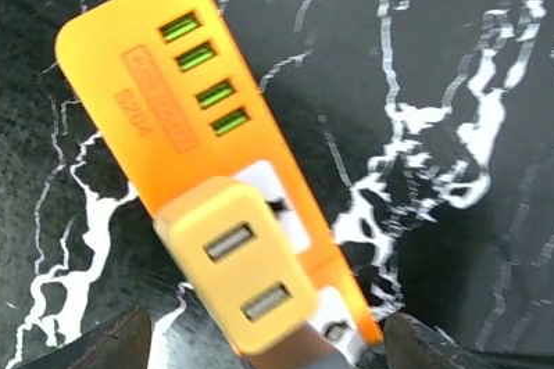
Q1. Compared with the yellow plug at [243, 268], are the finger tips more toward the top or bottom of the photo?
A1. bottom

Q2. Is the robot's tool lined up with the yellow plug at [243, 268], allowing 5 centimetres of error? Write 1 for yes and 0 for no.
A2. 1

